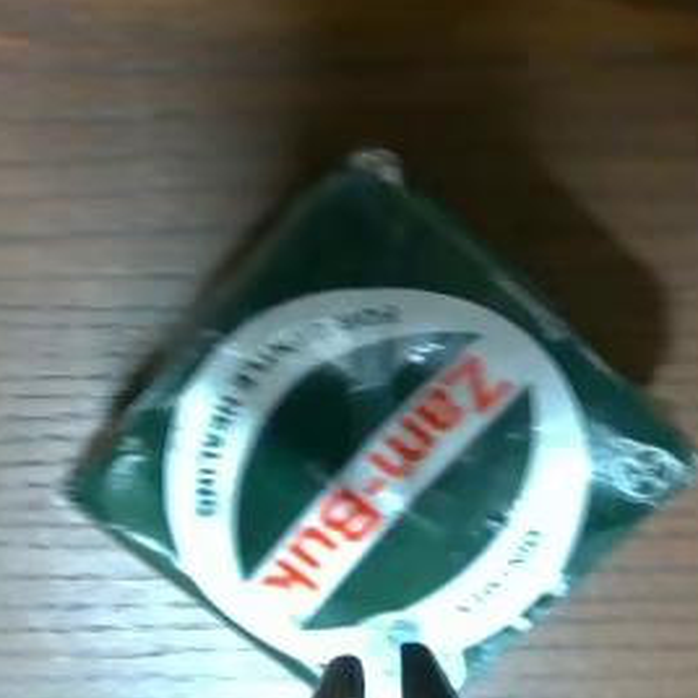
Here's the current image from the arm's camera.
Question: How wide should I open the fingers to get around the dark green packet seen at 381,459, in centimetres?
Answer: 6.1 cm

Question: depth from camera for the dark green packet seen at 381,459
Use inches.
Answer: 4.3 in

